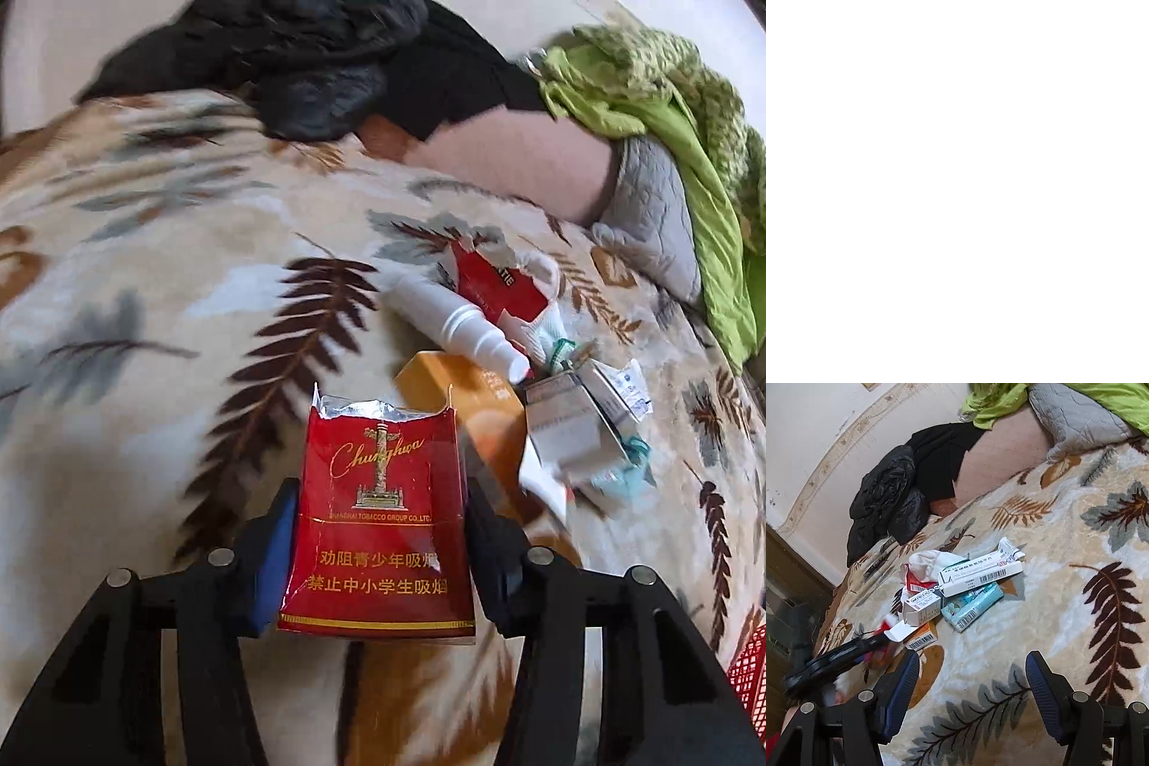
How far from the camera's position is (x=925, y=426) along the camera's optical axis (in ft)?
2.534

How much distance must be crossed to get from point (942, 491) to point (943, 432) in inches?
10.66

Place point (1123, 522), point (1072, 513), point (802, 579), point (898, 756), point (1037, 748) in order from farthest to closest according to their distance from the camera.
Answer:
point (802, 579) > point (1072, 513) > point (1123, 522) > point (898, 756) > point (1037, 748)

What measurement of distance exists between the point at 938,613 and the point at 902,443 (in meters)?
0.869

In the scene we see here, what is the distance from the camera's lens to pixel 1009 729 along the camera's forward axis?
14.3 centimetres

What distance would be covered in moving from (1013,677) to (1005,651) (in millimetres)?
31

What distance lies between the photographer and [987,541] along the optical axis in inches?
15.26

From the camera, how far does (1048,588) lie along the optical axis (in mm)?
230

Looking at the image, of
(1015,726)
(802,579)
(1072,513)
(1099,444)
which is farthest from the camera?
(802,579)

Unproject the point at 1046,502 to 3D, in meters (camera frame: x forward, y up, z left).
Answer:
(0.364, 0.141, -0.166)

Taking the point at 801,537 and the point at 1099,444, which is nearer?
the point at 1099,444

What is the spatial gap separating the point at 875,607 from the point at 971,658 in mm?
314

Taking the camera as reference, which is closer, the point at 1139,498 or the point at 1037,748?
the point at 1037,748

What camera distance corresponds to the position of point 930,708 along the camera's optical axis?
205mm

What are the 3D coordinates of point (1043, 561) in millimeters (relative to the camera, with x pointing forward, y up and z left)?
(266, 19, -112)

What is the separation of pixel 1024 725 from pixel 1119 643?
0.107 metres

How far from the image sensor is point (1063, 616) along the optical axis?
7.49 inches

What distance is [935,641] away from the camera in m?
0.284

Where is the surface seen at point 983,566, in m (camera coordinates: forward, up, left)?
(0.295, 0.011, -0.035)

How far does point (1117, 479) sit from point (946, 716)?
0.454 metres

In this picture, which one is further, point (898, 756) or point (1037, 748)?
point (898, 756)

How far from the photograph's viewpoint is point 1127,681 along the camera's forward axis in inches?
4.27

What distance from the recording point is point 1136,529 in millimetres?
192
